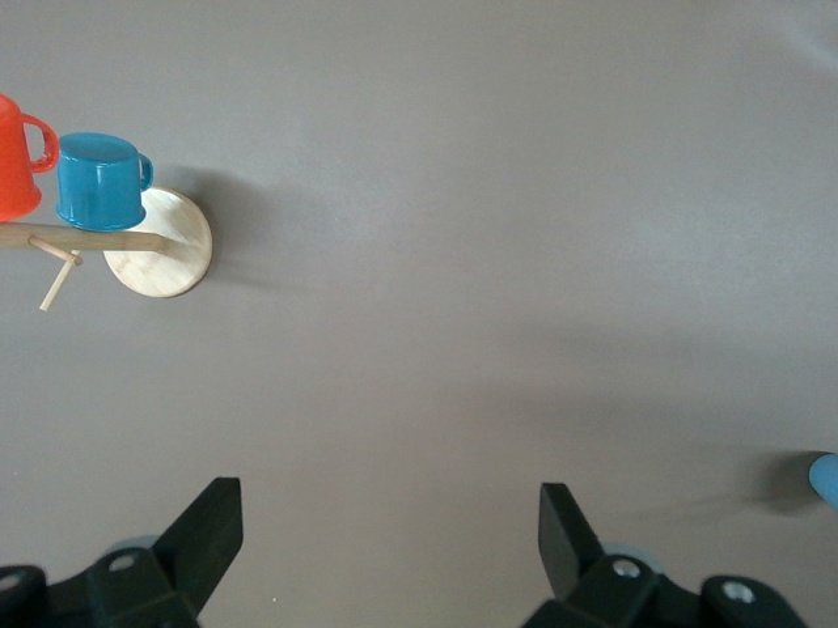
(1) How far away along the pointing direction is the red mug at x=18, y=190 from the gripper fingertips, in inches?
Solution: 7.9
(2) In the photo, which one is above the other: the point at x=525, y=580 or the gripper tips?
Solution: The gripper tips
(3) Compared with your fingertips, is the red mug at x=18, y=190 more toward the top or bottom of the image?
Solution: Top
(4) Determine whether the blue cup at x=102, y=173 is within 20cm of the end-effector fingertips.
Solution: No
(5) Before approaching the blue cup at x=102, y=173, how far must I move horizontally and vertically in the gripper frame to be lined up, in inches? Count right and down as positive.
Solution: -10.8, -6.6
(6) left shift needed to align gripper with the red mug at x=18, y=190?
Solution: Yes
